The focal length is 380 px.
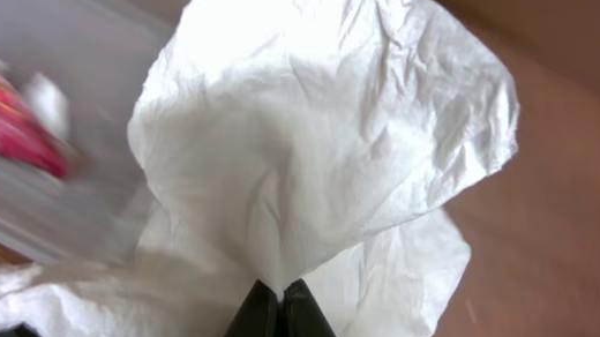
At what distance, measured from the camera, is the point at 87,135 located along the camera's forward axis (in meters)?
0.307

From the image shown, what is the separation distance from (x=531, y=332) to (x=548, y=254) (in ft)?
0.219

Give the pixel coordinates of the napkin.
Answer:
(304, 127)

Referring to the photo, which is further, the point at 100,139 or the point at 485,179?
the point at 485,179

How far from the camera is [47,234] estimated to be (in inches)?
11.62

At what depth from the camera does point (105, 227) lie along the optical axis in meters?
0.299

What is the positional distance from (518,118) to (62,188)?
15.80 inches

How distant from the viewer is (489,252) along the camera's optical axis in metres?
0.325

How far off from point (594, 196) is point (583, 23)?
14.9 centimetres

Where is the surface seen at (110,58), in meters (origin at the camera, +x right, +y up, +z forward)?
(-0.167, 0.097, 0.318)

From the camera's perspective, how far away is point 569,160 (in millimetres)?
343

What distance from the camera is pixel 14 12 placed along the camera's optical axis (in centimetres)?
31.8

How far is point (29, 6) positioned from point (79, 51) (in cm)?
6.5

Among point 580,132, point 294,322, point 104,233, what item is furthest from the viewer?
point 580,132

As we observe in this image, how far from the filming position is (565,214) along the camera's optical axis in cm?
33.6

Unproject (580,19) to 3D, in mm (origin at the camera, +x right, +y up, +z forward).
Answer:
(231, 123, 315)

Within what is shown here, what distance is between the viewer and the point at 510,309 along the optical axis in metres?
0.320

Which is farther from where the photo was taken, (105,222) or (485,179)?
(485,179)
